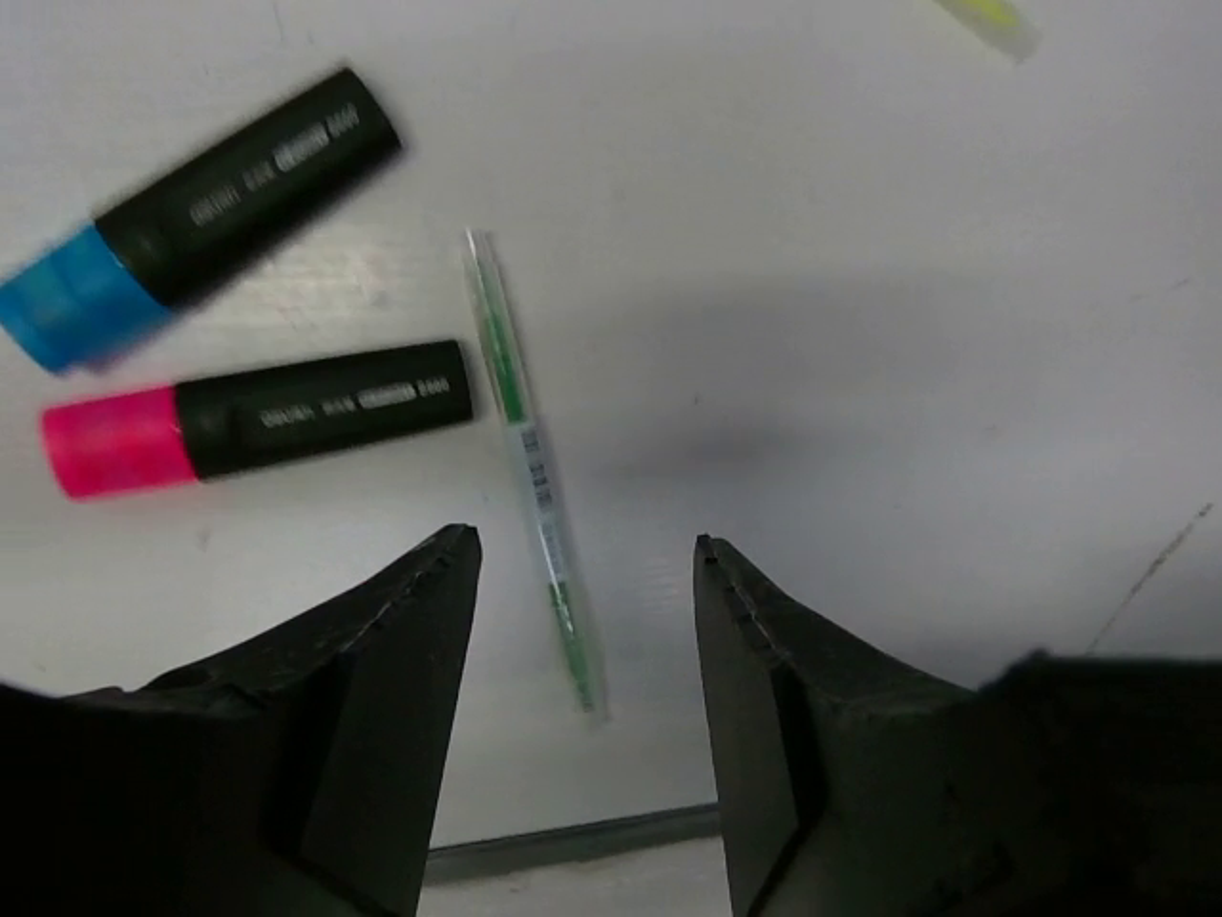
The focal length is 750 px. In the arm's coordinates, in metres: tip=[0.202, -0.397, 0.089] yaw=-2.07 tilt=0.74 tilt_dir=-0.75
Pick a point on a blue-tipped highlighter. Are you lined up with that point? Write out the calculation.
Blue-tipped highlighter: at (201, 214)
Spot straight below the gripper: (538, 482)
Offset right in the picture ≈ -0.082 m
Offset up in the picture ≈ 0.070 m
Picture right, in the arm's axes = (cos(yaw), sin(yaw)) = (cos(-2.07), sin(-2.07)) = (-0.479, -0.878)
Picture up, in the arm's axes = (-sin(yaw), cos(yaw)) = (0.878, -0.479)
Move = offset right × picture right + offset up × picture up = -0.082 × (-0.479, -0.878) + 0.070 × (0.878, -0.479) = (0.101, 0.038) m
New position = tip + move = (0.202, -0.397) + (0.101, 0.038) = (0.303, -0.359) m
Length of the move = √(0.101² + 0.038²) = 0.108 m
Lined up (within 0.02 m)? 0.108 ≥ 0.02, so no
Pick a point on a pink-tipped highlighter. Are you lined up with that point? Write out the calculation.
Pink-tipped highlighter: at (260, 415)
Spot straight below the gripper: (538, 482)
Offset right in the picture ≈ -0.072 m
Offset up in the picture ≈ 0.022 m
Picture right, in the arm's axes = (cos(yaw), sin(yaw)) = (cos(-2.07), sin(-2.07)) = (-0.479, -0.878)
Picture up, in the arm's axes = (-sin(yaw), cos(yaw)) = (0.878, -0.479)
Move = offset right × picture right + offset up × picture up = -0.072 × (-0.479, -0.878) + 0.022 × (0.878, -0.479) = (0.054, 0.053) m
New position = tip + move = (0.202, -0.397) + (0.054, 0.053) = (0.256, -0.344) m
Length of the move = √(0.054² + 0.053²) = 0.076 m
Lined up (within 0.02 m)? 0.076 ≥ 0.02, so no
